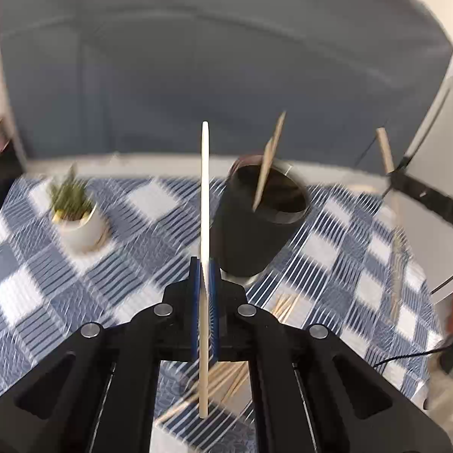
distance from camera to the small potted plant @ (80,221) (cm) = 28.2
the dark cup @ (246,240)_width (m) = 0.095
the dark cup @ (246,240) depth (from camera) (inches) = 10.4
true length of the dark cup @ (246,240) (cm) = 17.0
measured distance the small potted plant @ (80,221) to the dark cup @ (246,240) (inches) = 8.5
